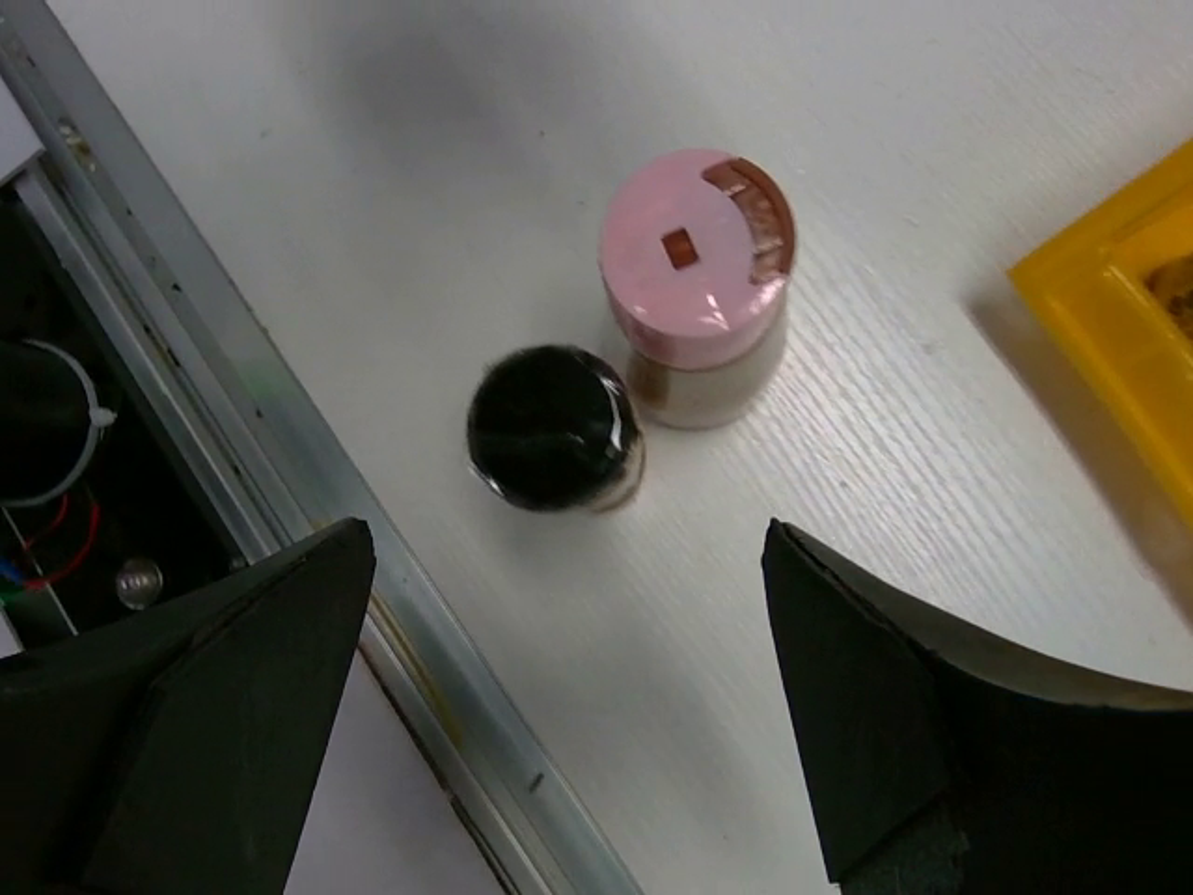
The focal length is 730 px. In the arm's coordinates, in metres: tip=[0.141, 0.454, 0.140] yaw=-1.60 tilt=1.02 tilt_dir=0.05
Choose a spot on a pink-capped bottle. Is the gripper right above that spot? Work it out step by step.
Pink-capped bottle: pixel (694, 261)
Going straight down, the gripper lands at: (625, 547)
Error right in the image ~ 0.027 m
Error up in the image ~ 0.064 m
Image right, in the arm's axes = (cos(yaw), sin(yaw)) = (cos(-1.60), sin(-1.60)) = (-0.029, -1.000)
Image up, in the arm's axes = (-sin(yaw), cos(yaw)) = (1.000, -0.029)
Move = error right * image right + error up * image up = 0.027 * (-0.029, -1.000) + 0.064 * (1.000, -0.029) = (0.063, -0.029) m
Target = tip + move = (0.141, 0.454) + (0.063, -0.029) = (0.204, 0.425) m
Length of the move = sqrt(0.063**2 + (-0.029)**2) = 0.069 m
Lined up (within 0.02 m)? 0.069 >= 0.02, so no
